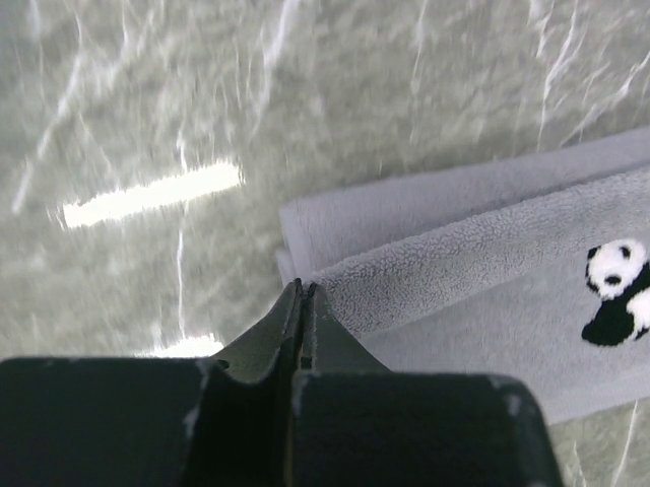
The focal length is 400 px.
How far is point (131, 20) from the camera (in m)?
0.19
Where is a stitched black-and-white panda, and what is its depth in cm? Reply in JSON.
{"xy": [616, 264], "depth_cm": 23.1}
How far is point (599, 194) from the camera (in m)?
0.22
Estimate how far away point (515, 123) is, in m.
0.22
